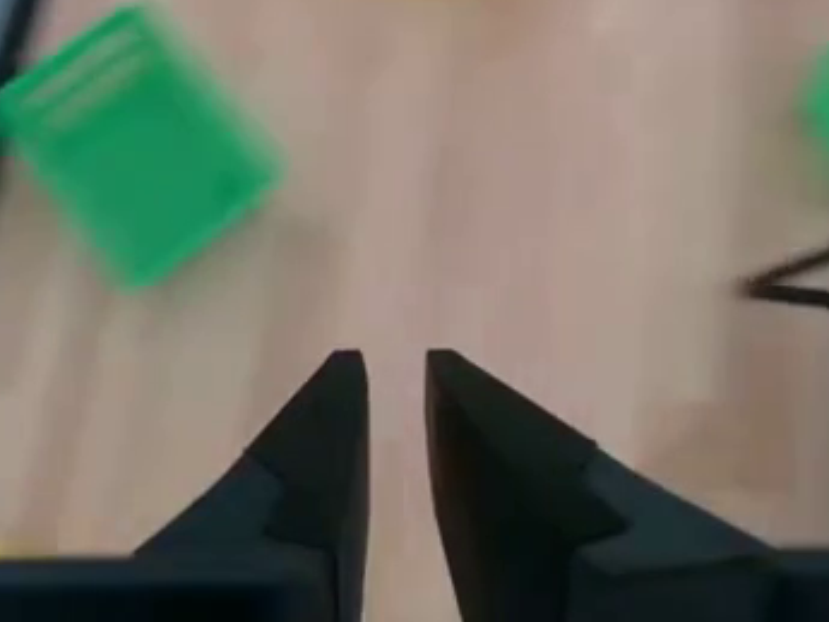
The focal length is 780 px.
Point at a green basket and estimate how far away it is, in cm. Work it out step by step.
Location: (152, 162)
Edge pixels: (58, 206), (210, 77)
Size in pixels = sqrt((210 - 58)^2 + (206 - 77)^2) = 199 px
Physical size ≈ 12.2 cm
Depth = focal length * physical size / size in pixels = 780 * 12.2 / 199 = 47.8 cm
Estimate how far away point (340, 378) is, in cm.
9.3
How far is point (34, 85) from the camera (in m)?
0.482
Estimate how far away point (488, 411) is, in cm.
8.4
